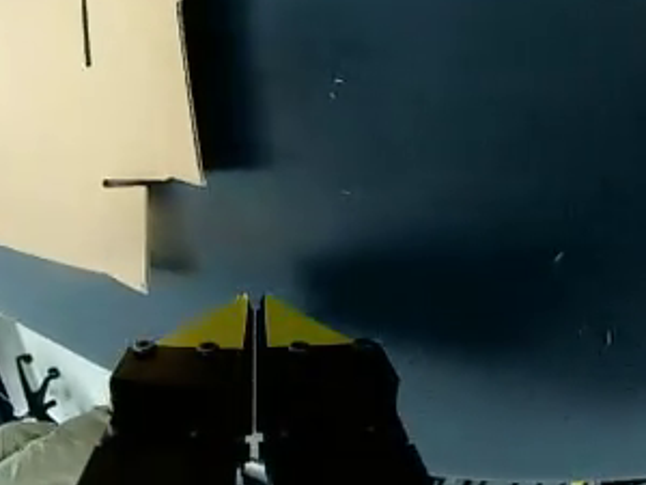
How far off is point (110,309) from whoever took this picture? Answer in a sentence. The estimated depth of point (110,309) from the camera is 19.2cm.
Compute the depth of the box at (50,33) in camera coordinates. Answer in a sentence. The depth of the box at (50,33) is 15.9cm.
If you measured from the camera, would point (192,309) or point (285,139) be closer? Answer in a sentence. The nearer to the camera, of point (192,309) and point (285,139), is point (285,139).
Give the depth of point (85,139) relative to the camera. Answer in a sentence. The distance from the camera to point (85,139) is 16.5cm.
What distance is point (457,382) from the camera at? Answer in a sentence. The picture puts point (457,382) at a depth of 12.2cm.
